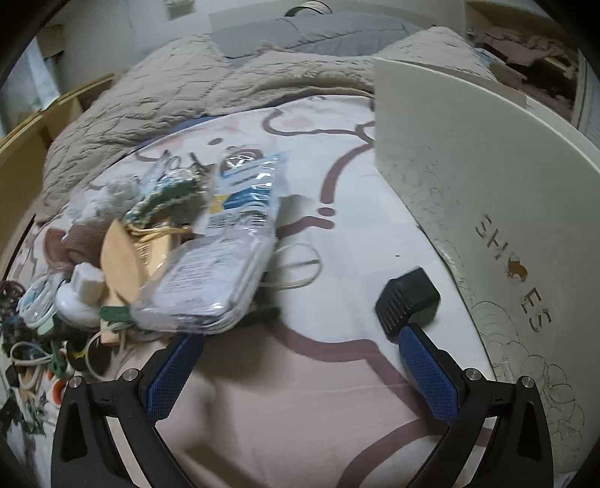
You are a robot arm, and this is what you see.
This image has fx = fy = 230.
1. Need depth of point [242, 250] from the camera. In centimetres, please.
12 centimetres
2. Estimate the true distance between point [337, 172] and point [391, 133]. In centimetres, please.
7 centimetres
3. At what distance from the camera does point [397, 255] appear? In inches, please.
6 inches
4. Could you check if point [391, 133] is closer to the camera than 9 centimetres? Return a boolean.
false
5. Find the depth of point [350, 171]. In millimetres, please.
213 millimetres
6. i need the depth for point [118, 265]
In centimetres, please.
12 centimetres
